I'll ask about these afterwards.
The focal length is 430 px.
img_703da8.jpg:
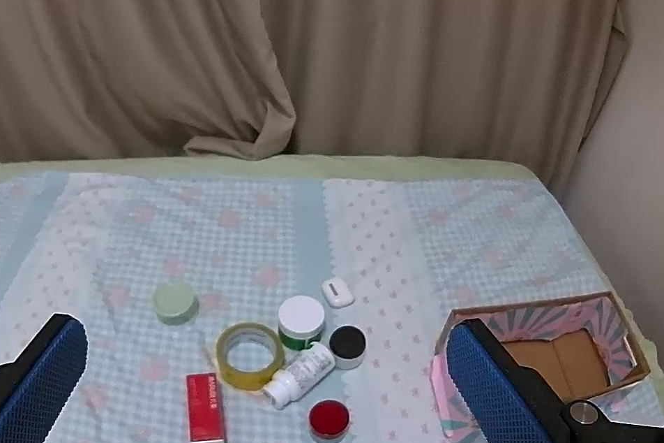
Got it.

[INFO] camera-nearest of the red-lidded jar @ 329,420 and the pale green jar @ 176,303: red-lidded jar
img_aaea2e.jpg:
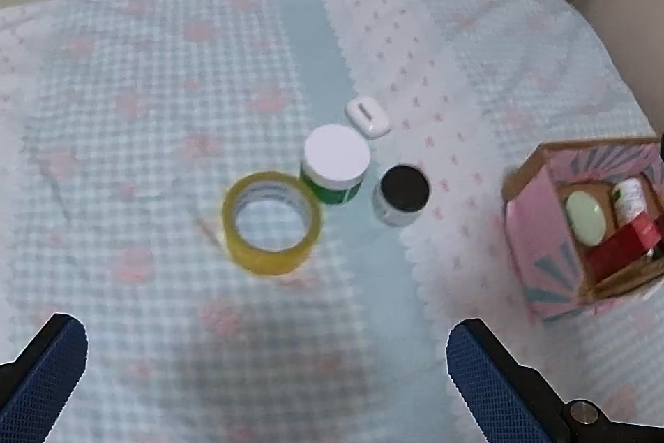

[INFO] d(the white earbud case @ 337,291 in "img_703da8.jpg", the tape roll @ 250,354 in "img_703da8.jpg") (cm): 21
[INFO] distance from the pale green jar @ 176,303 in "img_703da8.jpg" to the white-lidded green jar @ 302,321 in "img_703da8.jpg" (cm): 23
